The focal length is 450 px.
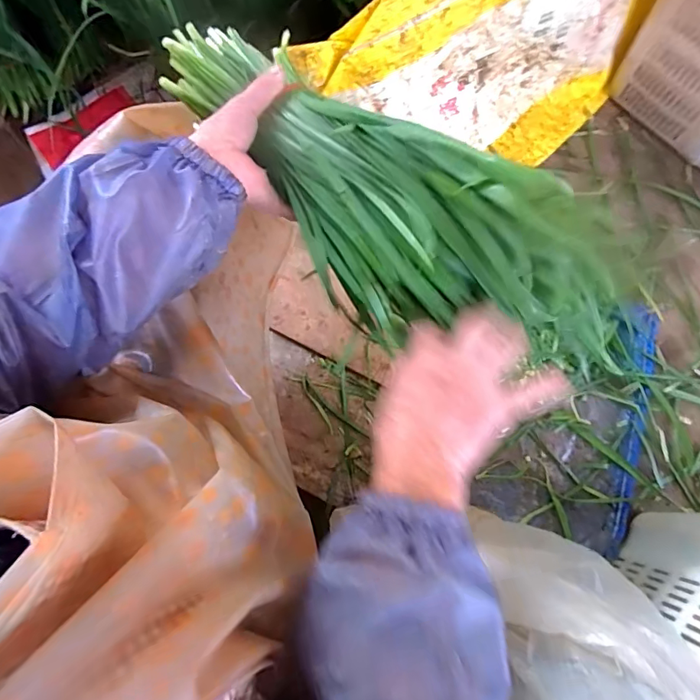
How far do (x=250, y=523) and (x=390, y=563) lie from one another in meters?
0.089

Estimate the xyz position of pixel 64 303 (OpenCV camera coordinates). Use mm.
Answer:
(-193, -31, 305)

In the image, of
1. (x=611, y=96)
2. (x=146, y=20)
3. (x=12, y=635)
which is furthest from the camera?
(x=611, y=96)

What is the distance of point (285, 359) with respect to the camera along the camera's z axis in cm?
74.5

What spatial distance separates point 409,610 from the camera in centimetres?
25.0

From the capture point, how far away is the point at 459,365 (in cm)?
31.8

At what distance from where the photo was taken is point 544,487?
679 millimetres

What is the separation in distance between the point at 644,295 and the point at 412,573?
2.230ft

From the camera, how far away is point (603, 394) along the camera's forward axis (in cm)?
71.2

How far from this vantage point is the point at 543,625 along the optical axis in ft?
1.006

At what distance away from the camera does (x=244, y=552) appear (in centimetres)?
27.3

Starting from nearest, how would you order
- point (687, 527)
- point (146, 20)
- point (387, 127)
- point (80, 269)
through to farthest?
point (80, 269) → point (387, 127) → point (687, 527) → point (146, 20)

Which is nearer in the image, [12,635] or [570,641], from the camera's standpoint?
[12,635]

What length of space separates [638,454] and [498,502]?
0.740 ft

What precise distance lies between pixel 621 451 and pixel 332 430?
1.446ft

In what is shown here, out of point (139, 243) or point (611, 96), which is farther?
point (611, 96)

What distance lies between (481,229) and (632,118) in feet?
2.501

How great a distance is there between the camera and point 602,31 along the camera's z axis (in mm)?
696

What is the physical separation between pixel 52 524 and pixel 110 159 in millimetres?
248

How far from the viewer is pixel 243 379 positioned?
49.8cm

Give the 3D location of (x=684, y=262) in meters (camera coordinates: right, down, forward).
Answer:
(0.572, -0.149, 0.778)

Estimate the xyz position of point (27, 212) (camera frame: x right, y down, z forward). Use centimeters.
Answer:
(-22.3, -9.5, 31.2)

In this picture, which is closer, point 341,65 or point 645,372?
point 341,65
